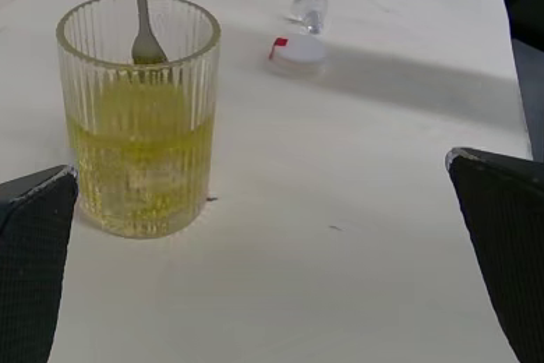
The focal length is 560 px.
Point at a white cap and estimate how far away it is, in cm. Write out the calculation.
Pixel: (299, 55)
Opposite edges: (271, 51), (325, 56)
Apparent size = √((325 − 271)² + (56 − 51)²) = 54 px
Real size ≈ 3.9 cm
Depth = focal length × real size / apparent size = 560 × 3.9 / 54 = 40.4 cm
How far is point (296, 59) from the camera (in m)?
0.39
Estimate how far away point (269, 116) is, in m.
0.34
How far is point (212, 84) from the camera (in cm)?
23.8
